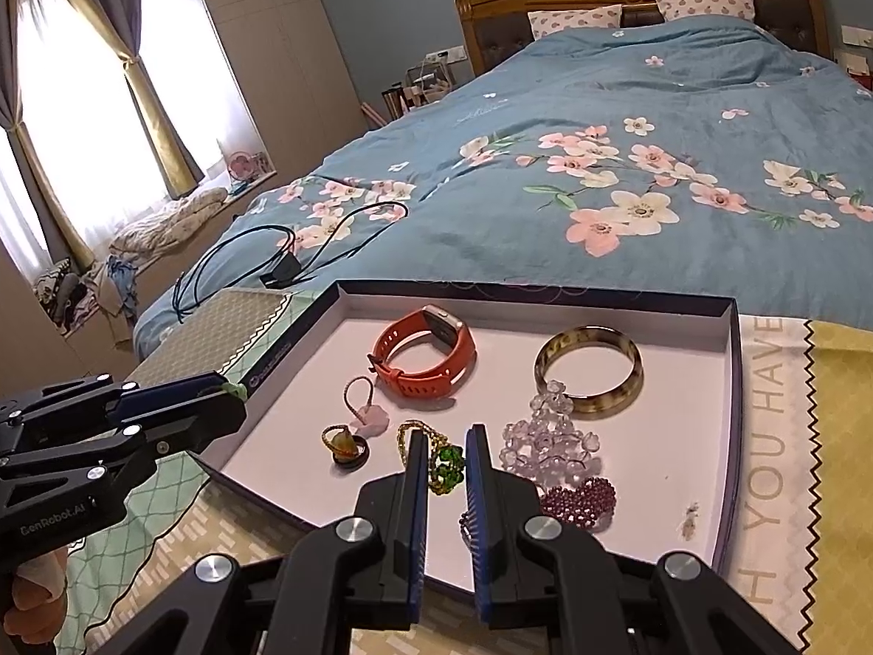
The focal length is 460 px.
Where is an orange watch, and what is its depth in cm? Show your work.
Location: (426, 385)
Edges: (395, 391), (452, 315)
Size in pixels = sqrt((452 - 395)^2 + (391 - 315)^2) = 95 px
Real size: about 6.0 cm
Depth = focal length * real size / size in pixels = 460 * 6.0 / 95 = 29.1 cm
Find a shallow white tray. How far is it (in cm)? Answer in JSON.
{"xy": [671, 448], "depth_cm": 19.7}
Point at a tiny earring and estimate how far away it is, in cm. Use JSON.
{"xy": [373, 419], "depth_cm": 26.6}
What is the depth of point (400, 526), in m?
0.081
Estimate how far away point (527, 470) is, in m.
0.213
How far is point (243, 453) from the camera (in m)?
0.285
